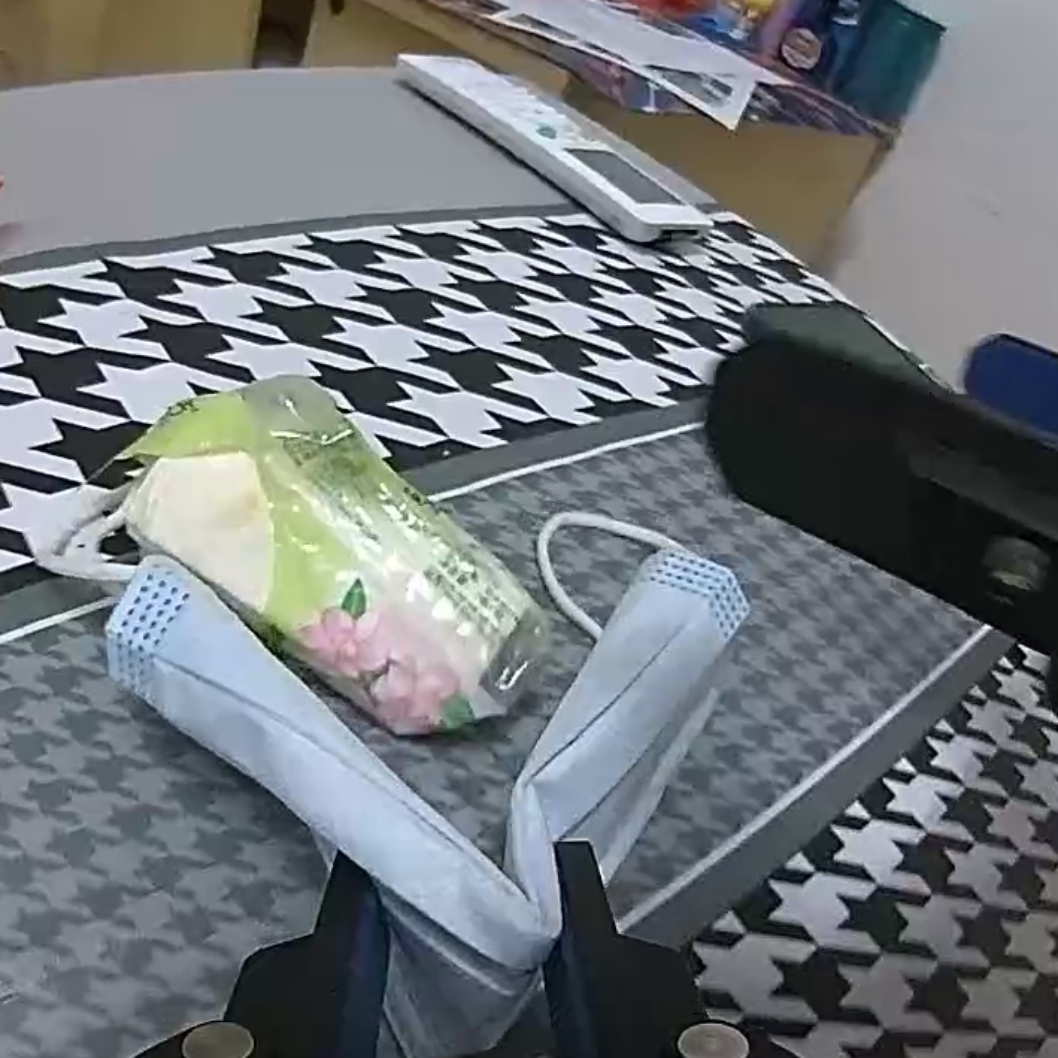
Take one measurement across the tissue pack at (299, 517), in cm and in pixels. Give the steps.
Physical size ≈ 7.7 cm
Endpoints: (164, 416), (518, 681)
Size in the image = √((518 − 164)² + (681 − 416)²) = 442 px
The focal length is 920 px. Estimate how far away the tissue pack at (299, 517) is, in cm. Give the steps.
Distance from the camera = focal length × physical size / size in the image = 920 × 7.7 / 442 = 16.0 cm
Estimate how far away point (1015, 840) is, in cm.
19.3
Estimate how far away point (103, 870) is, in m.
0.13
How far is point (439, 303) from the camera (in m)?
0.27
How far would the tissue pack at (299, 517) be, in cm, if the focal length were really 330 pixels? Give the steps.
Distance from the camera = focal length × physical size / size in the image = 330 × 7.7 / 442 = 5.7 cm
